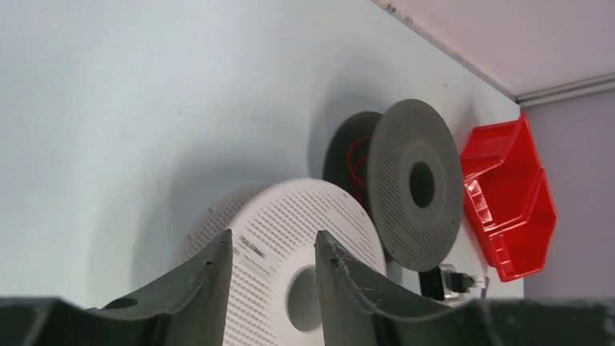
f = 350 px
Q1. Relative to the grey spool at (416, 187), does the gripper go away from or toward it when sliding slightly right in the camera's view?
A1. Toward.

Q2. Suppose a person claims the white spool at (274, 344) is farther from the lens than the grey spool at (416, 187). Is that person right or wrong?
A2. Wrong.

Q3. From this camera angle, which side of the grey spool at (416, 187) should you search to find the white spool at (274, 344): left or right?
A3. Left.

Q4. If y grows downward from the top of the photo, does the white spool at (274, 344) have a bigger y than the grey spool at (416, 187)?
A4. Yes.

Q5. Is `depth(the white spool at (274, 344)) - depth(the grey spool at (416, 187))` positive or negative?
A5. Negative.

